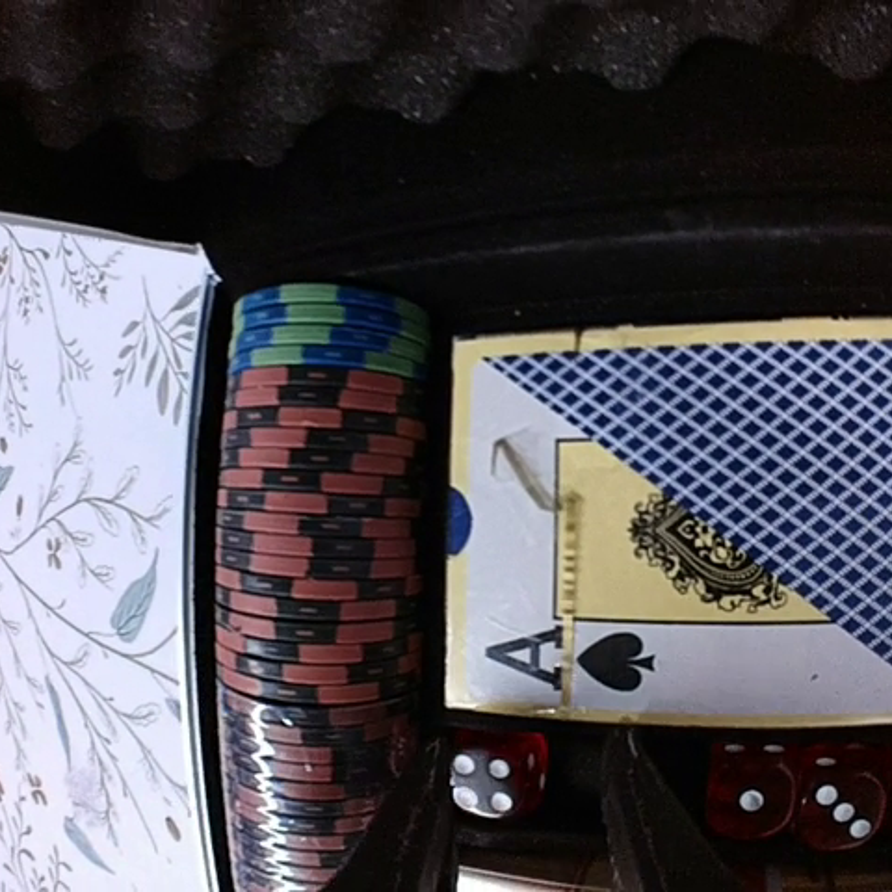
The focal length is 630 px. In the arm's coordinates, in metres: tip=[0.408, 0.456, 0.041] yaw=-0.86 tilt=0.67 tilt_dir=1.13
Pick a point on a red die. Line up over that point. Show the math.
Red die: at (500, 770)
Where the gripper would land: (542, 749)
Offset right in the picture: about -0.007 m
Offset up in the picture: about -0.003 m
Picture right, in the arm's axes = (cos(yaw), sin(yaw)) = (cos(-0.86), sin(-0.86)) = (0.652, -0.758)
Picture up, in the arm's axes = (-sin(yaw), cos(yaw)) = (0.758, 0.652)
Move = offset right * picture right + offset up * picture up = -0.007 * (0.652, -0.758) + (-0.003) * (0.758, 0.652) = (-0.007, 0.003) m
Goal = tip + move = (0.408, 0.456) + (-0.007, 0.003) = (0.401, 0.459) m
Distance to move = sqrt((-0.007)^2 + 0.003^2) = 0.008 m
Already lined up (within 0.02 m)? 0.008 < 0.02, so yes
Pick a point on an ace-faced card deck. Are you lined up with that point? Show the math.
Ace-faced card deck: at (723, 524)
Where the gripper would land: (542, 749)
Offset right in the picture: about 0.032 m
Offset up in the picture: about 0.039 m
Picture right, in the arm's axes = (cos(yaw), sin(yaw)) = (cos(-0.86), sin(-0.86)) = (0.652, -0.758)
Picture up, in the arm's axes = (-sin(yaw), cos(yaw)) = (0.758, 0.652)
Move = offset right * picture right + offset up * picture up = 0.032 * (0.652, -0.758) + 0.039 * (0.758, 0.652) = (0.050, 0.001) m
Goal = tip + move = (0.408, 0.456) + (0.050, 0.001) = (0.458, 0.457) m
Distance to move = sqrt(0.050^2 + 0.001^2) = 0.050 m
Lined up (within 0.02 m)? 0.050 >= 0.02, so no
